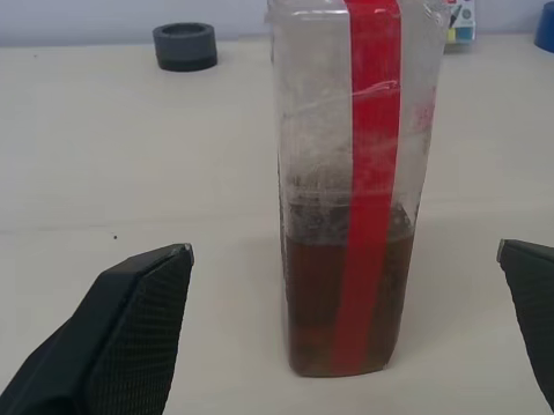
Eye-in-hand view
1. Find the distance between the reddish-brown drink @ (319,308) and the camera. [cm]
15.2 centimetres
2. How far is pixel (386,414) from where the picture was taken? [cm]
15.5 centimetres
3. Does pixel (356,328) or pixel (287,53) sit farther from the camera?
Pixel (356,328)
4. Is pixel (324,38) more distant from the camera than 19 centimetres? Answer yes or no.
No
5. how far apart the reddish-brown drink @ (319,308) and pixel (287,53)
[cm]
8.2 centimetres
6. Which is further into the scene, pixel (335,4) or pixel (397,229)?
Pixel (397,229)
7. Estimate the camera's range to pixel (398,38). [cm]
11.2 centimetres
